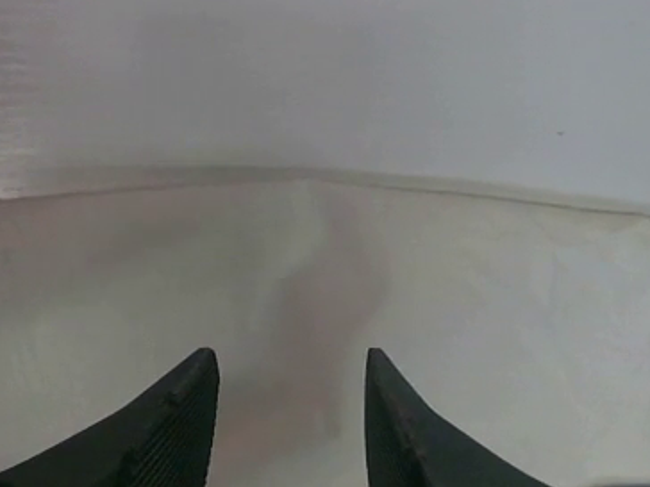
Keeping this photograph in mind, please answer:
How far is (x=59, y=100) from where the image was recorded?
185mm

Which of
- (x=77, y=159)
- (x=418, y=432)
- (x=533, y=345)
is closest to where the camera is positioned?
(x=418, y=432)

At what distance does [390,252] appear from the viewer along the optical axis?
0.717 feet

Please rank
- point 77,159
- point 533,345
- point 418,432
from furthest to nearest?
point 533,345
point 77,159
point 418,432

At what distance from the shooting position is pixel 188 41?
194 mm

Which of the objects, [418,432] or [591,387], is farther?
[591,387]

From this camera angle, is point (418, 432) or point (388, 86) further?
point (388, 86)

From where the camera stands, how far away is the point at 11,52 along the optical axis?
0.181 metres

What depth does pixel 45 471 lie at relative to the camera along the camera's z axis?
3.20 inches

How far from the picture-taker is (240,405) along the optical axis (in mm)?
209

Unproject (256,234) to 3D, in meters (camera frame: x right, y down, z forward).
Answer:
(-0.020, -0.002, 0.205)

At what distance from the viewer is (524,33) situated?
224 mm

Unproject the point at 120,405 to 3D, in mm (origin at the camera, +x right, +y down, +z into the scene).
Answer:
(-59, 47, 198)

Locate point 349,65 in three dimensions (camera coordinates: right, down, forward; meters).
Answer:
(0.007, -0.052, 0.208)

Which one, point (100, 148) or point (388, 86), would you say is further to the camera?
point (388, 86)

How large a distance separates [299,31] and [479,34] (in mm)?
58

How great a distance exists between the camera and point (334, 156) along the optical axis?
210 millimetres

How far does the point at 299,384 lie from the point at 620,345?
0.391ft

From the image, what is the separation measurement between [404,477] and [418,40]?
159mm

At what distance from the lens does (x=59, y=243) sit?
189mm

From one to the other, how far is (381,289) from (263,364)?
43 mm

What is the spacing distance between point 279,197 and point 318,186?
0.041ft

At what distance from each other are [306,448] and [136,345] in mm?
63
